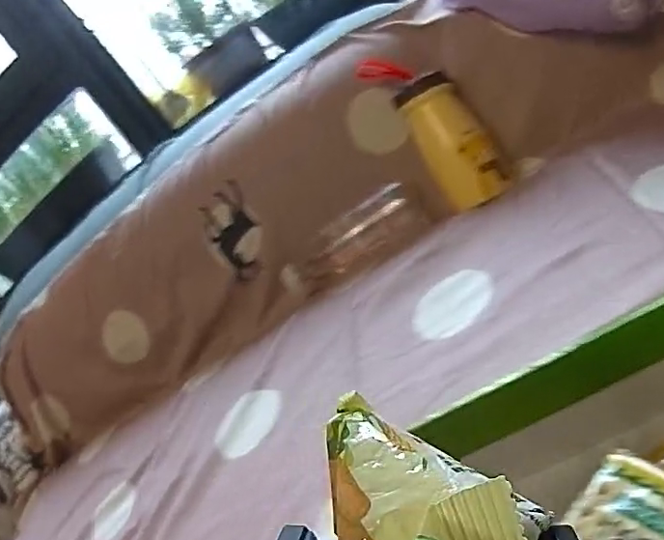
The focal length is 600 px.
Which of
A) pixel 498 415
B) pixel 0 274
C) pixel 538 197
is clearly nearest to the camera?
pixel 498 415

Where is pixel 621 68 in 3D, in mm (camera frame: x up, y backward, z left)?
(214, -521, -274)

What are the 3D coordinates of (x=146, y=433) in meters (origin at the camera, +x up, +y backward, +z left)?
(-0.174, -0.632, 0.214)

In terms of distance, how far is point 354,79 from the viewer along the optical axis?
609 mm

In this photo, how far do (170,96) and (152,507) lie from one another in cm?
103.5

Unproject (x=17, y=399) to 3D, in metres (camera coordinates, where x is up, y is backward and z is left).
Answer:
(-0.164, -0.772, 0.466)

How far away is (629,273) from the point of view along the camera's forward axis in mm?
359

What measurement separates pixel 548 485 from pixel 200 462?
33.5 centimetres

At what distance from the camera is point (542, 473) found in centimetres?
28.4

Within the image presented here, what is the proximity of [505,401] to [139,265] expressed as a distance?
543 mm

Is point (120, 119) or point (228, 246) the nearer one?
point (228, 246)

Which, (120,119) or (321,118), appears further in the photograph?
(120,119)

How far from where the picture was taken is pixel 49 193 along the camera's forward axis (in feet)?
4.529

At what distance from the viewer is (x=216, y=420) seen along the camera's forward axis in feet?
1.794

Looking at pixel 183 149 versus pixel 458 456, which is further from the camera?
pixel 183 149

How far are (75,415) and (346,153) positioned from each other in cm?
50.7

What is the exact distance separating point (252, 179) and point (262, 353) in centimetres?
19.4

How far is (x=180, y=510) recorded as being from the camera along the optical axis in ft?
1.561

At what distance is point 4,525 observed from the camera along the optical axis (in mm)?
754

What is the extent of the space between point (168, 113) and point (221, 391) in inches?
35.83

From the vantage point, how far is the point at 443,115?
1.825ft

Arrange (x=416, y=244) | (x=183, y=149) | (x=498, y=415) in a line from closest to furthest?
(x=498, y=415)
(x=416, y=244)
(x=183, y=149)

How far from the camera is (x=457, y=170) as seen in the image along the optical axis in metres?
0.554
